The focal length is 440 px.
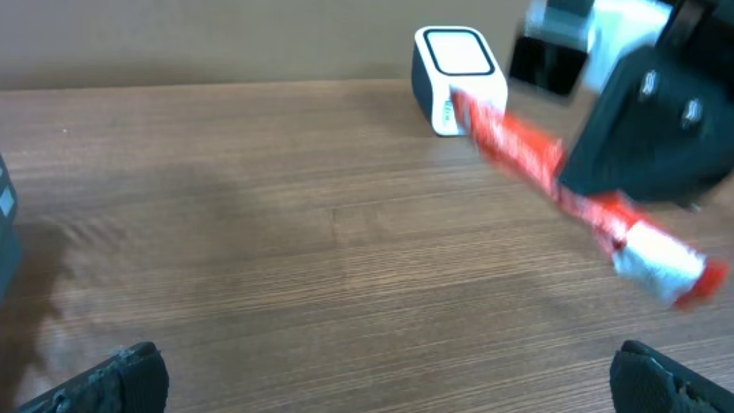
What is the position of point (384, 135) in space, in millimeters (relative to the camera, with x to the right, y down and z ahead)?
(20, -80, 498)

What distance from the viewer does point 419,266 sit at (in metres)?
0.341

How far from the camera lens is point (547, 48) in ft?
0.776

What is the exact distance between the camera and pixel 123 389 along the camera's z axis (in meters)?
0.083

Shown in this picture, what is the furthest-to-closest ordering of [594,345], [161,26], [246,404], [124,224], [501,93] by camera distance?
[161,26]
[501,93]
[124,224]
[594,345]
[246,404]

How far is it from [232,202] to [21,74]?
37.2cm

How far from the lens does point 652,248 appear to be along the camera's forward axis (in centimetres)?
15.3

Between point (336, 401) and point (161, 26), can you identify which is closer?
point (336, 401)

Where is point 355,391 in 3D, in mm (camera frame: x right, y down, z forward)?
(-7, 108, 258)

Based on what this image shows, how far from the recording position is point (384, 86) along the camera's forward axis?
0.603m

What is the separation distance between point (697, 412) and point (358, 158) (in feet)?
1.333

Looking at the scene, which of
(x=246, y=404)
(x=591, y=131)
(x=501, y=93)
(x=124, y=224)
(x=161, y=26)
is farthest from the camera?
(x=161, y=26)

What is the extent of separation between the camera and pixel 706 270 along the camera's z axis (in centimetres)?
14.0

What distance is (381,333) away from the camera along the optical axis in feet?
0.954

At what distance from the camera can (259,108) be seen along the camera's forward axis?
54.0 cm

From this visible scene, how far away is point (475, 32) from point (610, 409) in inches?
17.03

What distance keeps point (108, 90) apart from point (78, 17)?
8.4cm

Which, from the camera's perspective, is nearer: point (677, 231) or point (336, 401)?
point (336, 401)

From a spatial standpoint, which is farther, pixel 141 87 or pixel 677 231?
pixel 141 87

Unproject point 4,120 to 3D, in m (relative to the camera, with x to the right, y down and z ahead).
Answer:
(-0.385, -0.092, 0.492)

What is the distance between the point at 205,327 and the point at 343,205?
0.156 m

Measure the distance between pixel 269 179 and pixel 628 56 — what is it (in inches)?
12.48

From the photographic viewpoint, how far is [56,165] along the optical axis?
430 mm
